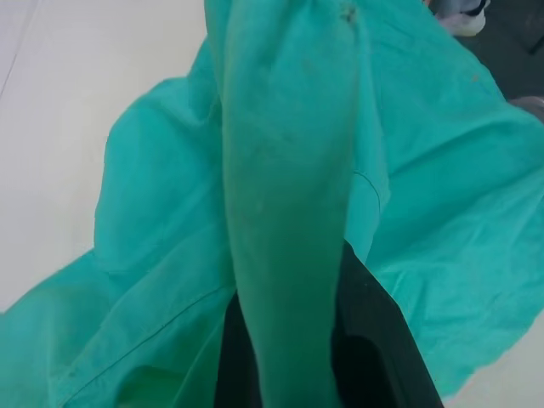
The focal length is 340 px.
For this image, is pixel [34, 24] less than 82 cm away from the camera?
Yep

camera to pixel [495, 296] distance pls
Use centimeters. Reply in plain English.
Roughly 14.5 cm from the viewpoint.

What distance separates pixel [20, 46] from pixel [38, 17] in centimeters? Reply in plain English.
Approximately 4.5 cm.

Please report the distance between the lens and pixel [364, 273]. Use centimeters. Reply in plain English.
It's 7.4 cm away.

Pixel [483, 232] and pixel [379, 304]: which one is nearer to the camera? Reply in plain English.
Pixel [379, 304], it seems.

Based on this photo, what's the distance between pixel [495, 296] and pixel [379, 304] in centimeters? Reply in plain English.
Roughly 11.0 cm in a straight line.

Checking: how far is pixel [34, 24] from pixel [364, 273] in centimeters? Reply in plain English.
Around 43.4 cm, point to point.

